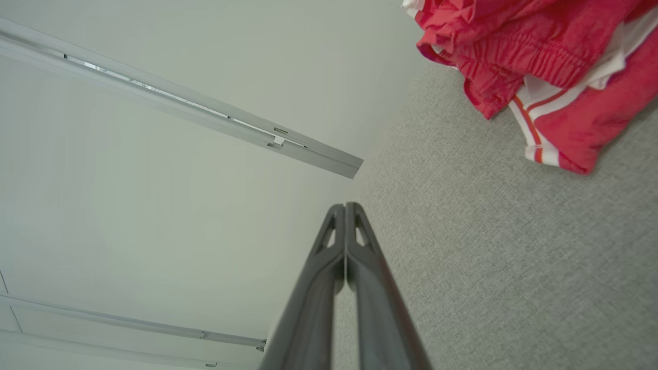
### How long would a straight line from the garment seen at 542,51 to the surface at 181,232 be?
roughly 1.011 meters

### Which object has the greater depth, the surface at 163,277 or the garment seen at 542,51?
the surface at 163,277

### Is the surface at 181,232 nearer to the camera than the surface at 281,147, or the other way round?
the surface at 281,147

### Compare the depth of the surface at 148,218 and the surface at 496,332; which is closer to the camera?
the surface at 496,332

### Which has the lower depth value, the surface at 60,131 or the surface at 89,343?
the surface at 60,131

